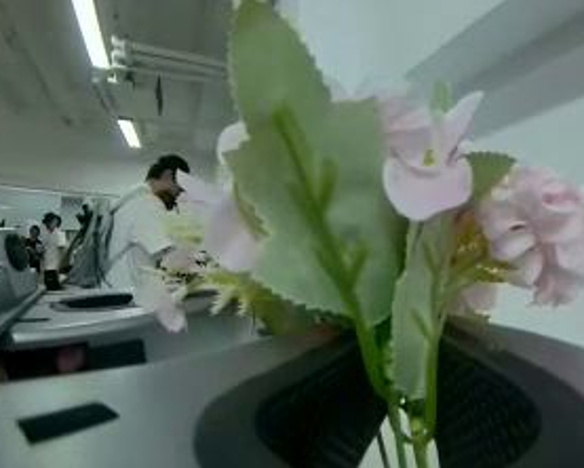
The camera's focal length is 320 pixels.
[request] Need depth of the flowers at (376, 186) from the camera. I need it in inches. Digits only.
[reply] 3.2
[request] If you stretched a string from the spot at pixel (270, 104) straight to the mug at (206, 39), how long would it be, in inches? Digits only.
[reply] Mug not visible
